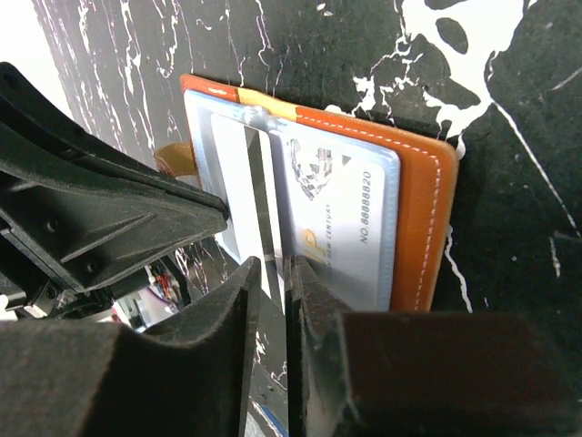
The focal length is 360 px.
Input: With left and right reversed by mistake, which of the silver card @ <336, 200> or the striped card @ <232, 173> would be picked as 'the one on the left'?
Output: The silver card.
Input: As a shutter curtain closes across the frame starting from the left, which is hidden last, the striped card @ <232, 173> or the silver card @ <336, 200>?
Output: The silver card.
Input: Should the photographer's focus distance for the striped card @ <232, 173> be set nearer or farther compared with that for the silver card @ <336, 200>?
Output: Farther.
